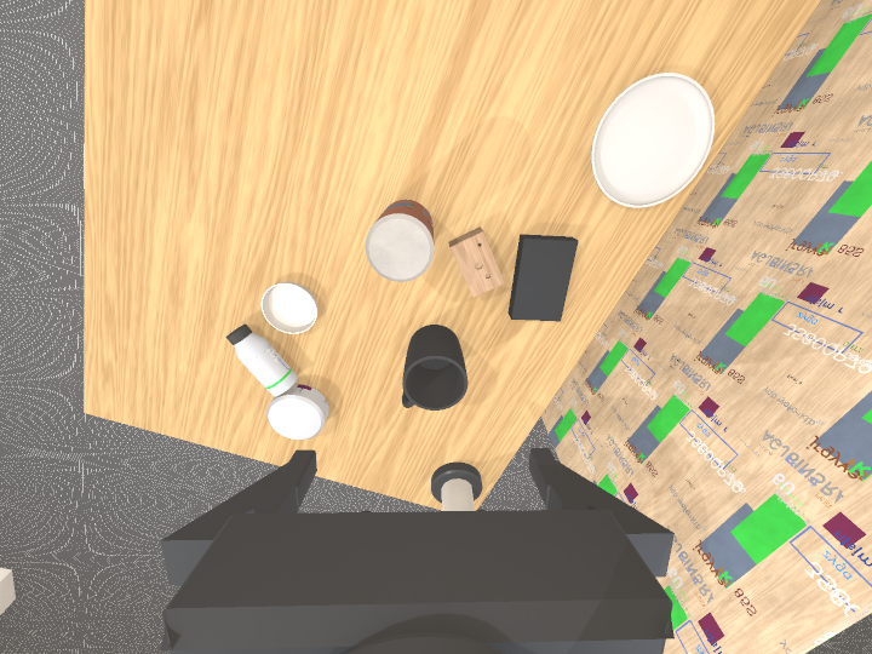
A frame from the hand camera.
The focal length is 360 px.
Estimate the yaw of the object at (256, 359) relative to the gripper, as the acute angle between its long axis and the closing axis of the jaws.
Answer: ~60°
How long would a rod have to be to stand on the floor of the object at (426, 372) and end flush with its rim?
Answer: ~8.7 centimeters
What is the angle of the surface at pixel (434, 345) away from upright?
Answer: ~1°
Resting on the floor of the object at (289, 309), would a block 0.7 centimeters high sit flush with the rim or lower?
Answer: yes
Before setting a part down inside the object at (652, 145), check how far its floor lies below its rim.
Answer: ~0.9 centimeters
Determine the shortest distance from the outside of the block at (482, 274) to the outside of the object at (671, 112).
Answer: ~14.1 centimeters
